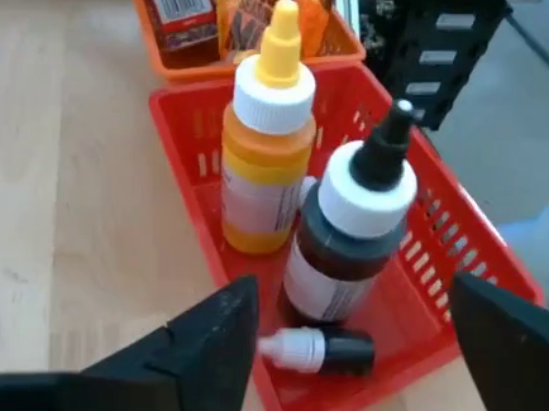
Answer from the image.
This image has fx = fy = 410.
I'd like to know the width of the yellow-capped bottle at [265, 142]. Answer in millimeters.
33 millimeters.
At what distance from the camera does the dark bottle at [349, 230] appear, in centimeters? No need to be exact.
12 centimeters.
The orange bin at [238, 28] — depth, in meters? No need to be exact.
0.23 meters.
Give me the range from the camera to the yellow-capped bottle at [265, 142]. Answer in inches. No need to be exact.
6 inches.
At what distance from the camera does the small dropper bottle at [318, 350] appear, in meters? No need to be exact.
0.16 meters.
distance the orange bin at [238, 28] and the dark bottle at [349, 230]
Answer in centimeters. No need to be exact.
16 centimeters.
